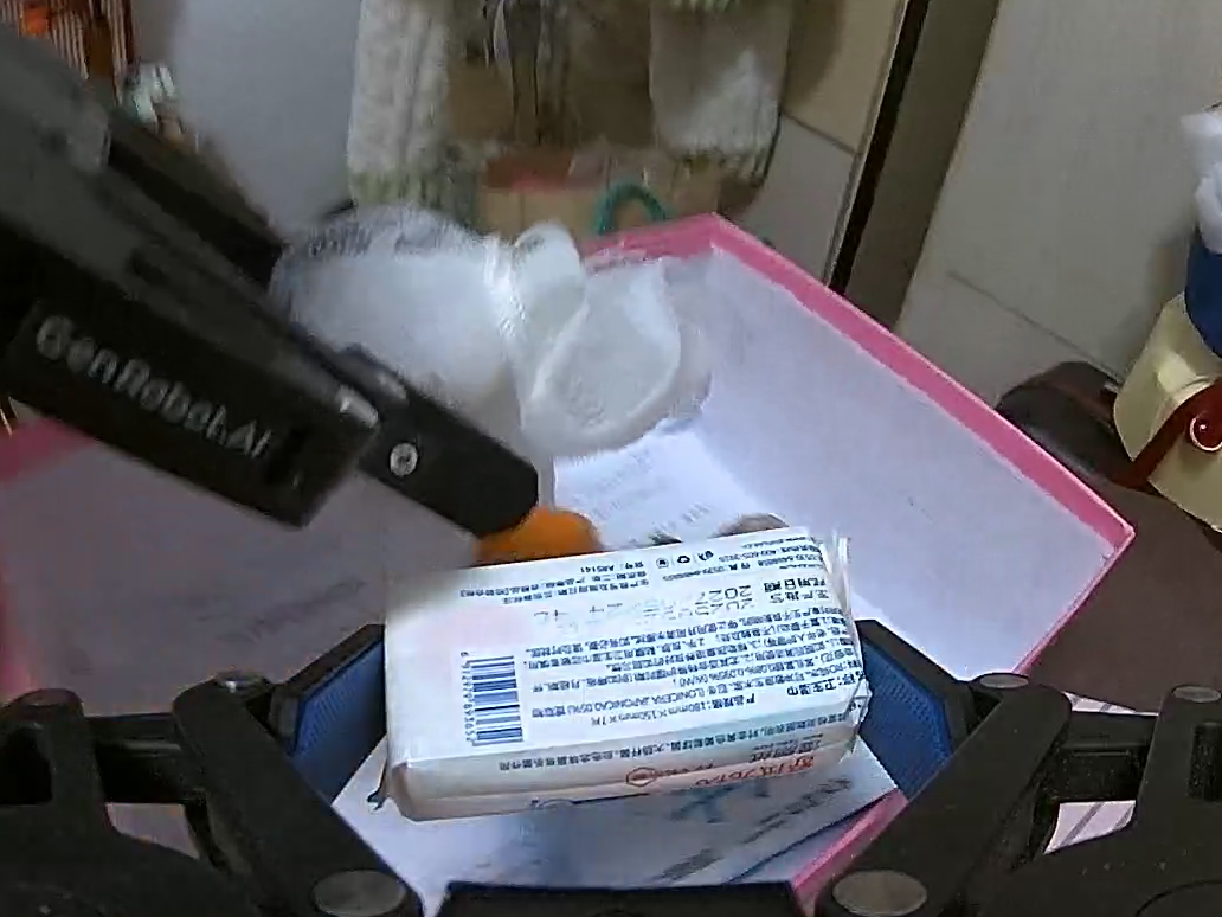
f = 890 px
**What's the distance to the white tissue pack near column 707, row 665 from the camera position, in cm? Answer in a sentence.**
In camera coordinates, the white tissue pack near column 707, row 665 has a depth of 12.2 cm.

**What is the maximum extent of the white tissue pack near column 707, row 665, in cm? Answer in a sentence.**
The real-world length of the white tissue pack near column 707, row 665 comes to approximately 6.8 cm.

